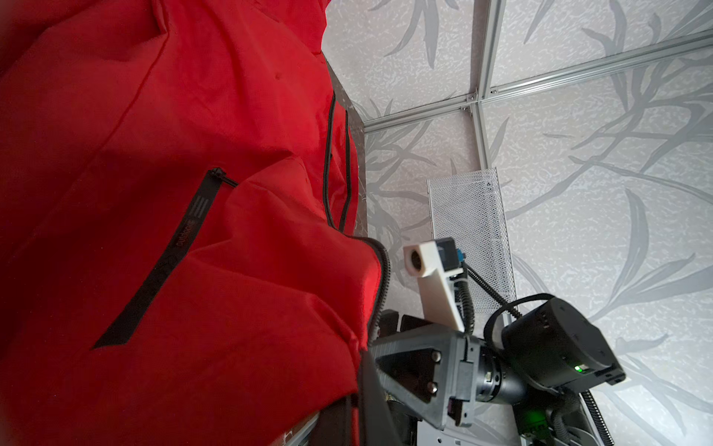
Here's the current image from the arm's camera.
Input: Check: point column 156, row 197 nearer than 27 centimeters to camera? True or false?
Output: True
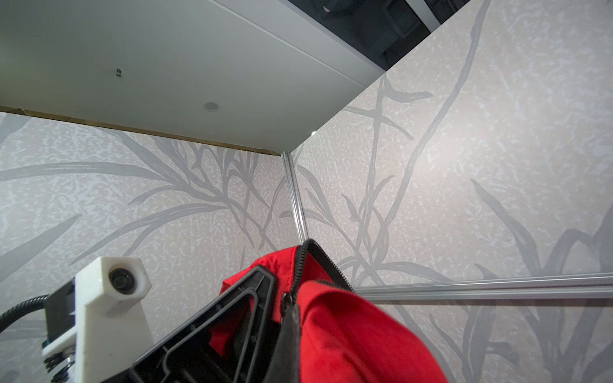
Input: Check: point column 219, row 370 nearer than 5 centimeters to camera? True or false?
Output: False
